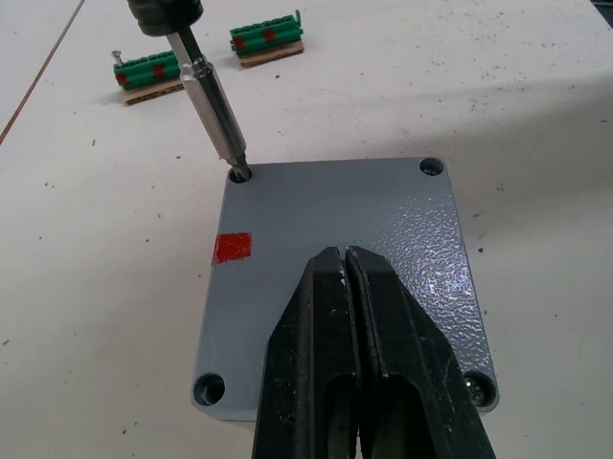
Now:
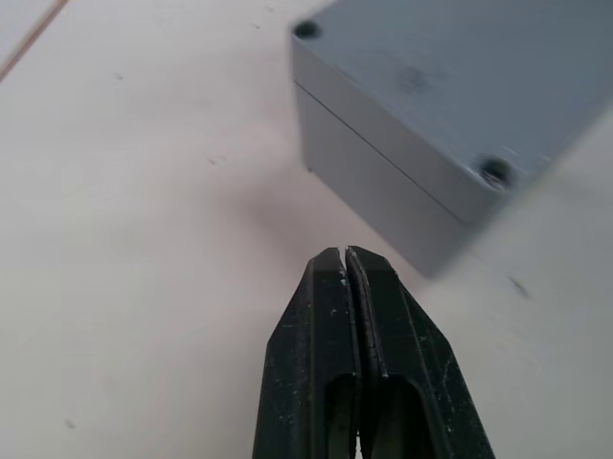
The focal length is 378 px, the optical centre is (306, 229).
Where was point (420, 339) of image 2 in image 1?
on the gripper
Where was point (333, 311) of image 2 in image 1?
on the gripper
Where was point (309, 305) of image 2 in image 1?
on the gripper
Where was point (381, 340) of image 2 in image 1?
on the gripper
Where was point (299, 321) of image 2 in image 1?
on the gripper
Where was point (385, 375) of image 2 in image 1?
on the gripper
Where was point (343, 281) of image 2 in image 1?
on the gripper
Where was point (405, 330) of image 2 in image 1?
on the gripper
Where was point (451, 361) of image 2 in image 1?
on the gripper
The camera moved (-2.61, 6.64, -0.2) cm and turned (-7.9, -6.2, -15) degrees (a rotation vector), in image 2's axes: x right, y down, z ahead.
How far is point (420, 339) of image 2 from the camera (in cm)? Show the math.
Same point in image 1: it moves with the camera, so can't triangulate
Depth ≈ 6.2 cm
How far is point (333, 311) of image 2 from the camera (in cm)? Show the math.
Same point in image 1: it moves with the camera, so can't triangulate
Depth ≈ 6.7 cm
